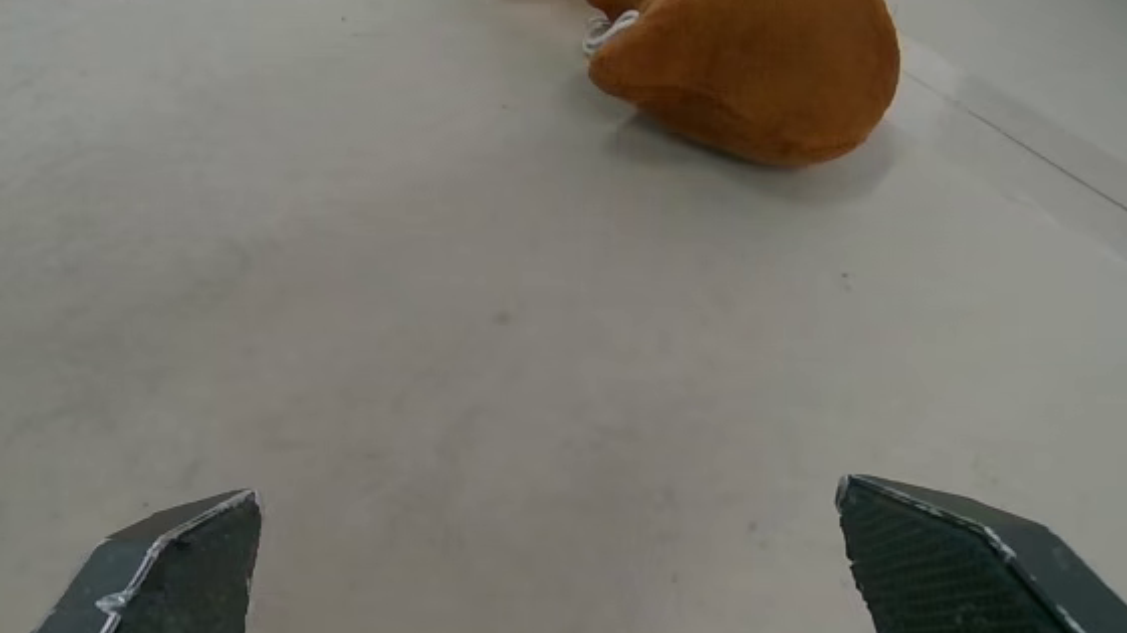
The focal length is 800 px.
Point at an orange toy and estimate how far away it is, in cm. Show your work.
Position in the image: (760, 51)
Endpoints: (591, 53), (898, 53)
Span in the image = 898 - 591 = 307 px
Real span ~ 8.7 cm
Distance = focal length * real span / span in the image = 800 * 8.7 / 307 = 22.7 cm
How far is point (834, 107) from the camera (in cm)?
22.1
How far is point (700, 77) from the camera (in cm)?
22.3
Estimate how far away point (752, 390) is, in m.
0.19
